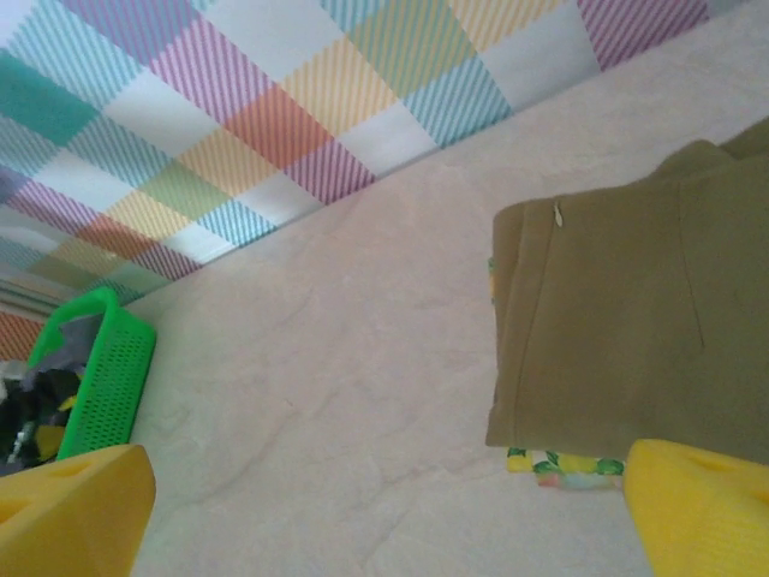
Seen from the camera, the cloth seen at <631, 303> lies at a depth of 11.1 inches.
Relative to the end effector, the cloth seen at <631, 303> falls on the right.
